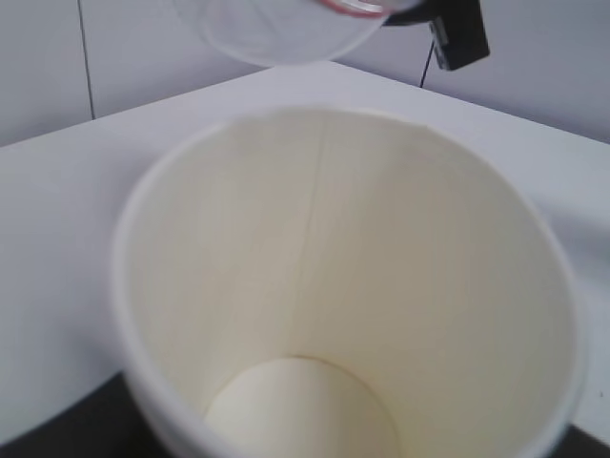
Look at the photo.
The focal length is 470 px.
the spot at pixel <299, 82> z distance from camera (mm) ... 627
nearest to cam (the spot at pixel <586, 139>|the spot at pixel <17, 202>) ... spot at pixel <17, 202>
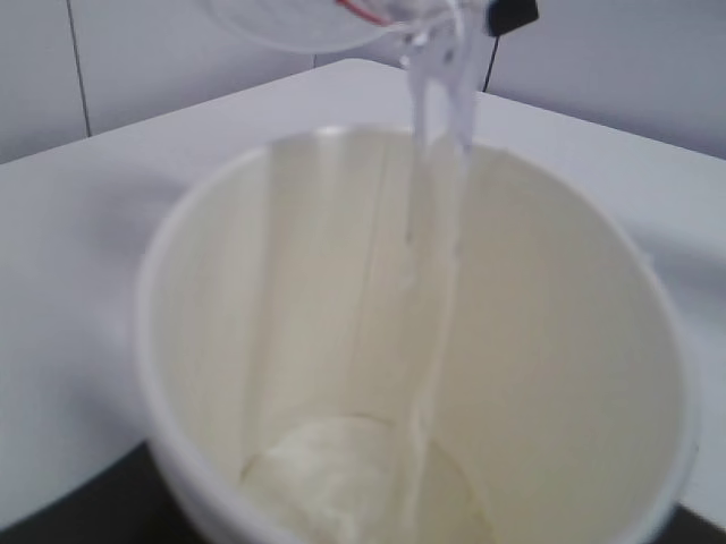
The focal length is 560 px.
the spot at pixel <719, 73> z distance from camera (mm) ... 555
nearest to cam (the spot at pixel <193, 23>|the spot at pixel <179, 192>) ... spot at pixel <179, 192>
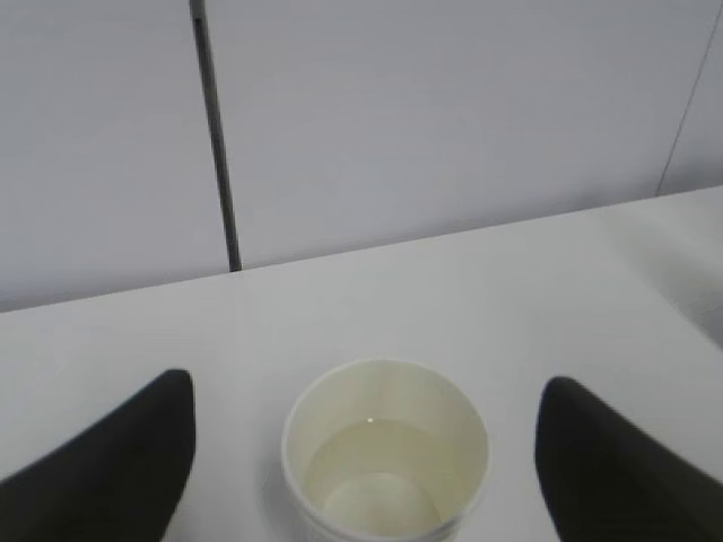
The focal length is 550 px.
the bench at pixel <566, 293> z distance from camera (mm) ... 392
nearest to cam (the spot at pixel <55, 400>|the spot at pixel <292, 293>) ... spot at pixel <55, 400>
